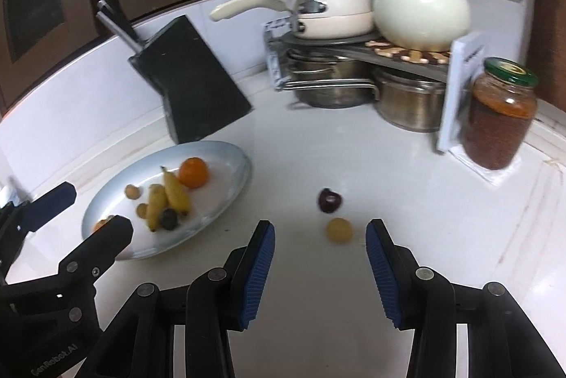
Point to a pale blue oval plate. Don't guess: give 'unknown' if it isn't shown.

(x=230, y=161)

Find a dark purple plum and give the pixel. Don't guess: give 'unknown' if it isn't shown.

(x=329, y=200)

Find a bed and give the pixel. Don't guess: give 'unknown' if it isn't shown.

unknown

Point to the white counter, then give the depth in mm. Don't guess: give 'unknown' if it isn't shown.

(x=459, y=226), 250 mm

